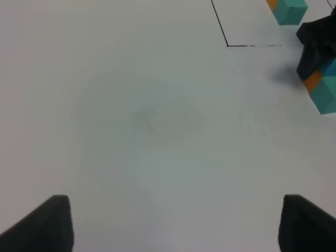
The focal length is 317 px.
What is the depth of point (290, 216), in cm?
11.4
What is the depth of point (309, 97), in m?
0.483
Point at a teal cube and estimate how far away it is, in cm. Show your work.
Location: (289, 11)
Opposite edges: (272, 12), (305, 12)
Apparent size = 305 - 272 = 33 px
Actual size ≈ 5.6 cm
Distance = focal length · actual size / apparent size = 317 · 5.6 / 33 = 53.8 cm
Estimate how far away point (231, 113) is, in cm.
44.9
